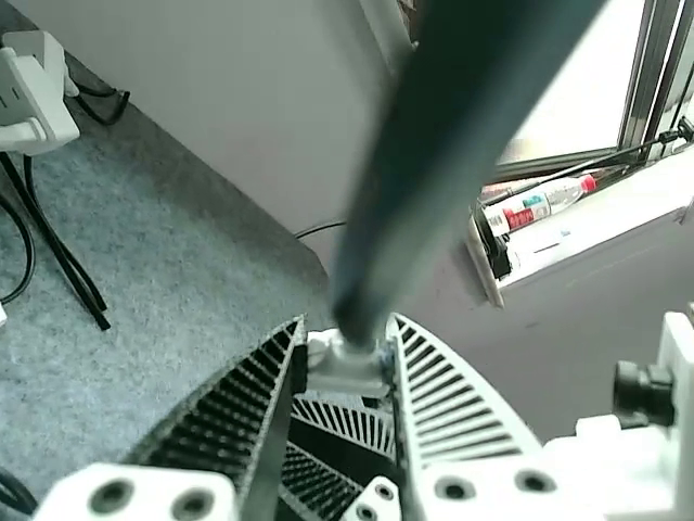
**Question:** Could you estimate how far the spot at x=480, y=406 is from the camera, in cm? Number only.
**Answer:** 9.4

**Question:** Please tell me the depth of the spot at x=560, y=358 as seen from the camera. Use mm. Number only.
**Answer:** 2057

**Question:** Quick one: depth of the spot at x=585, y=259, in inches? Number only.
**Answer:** 75.5

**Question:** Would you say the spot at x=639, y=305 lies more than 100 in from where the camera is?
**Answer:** No.

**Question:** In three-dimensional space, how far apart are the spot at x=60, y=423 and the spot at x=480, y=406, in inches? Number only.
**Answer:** 9.6

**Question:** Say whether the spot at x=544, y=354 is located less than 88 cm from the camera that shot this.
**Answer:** No.

